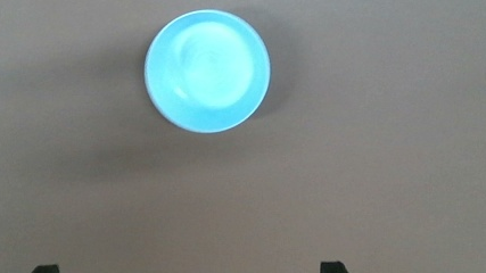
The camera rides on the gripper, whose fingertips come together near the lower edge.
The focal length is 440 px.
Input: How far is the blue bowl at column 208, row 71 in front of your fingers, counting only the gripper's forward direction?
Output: Close to 314 mm.
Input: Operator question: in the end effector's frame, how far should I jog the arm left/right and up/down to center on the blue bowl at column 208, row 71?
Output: Move 2 mm right and 66 mm up.
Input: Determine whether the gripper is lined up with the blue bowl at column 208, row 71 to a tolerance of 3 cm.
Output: Nope.
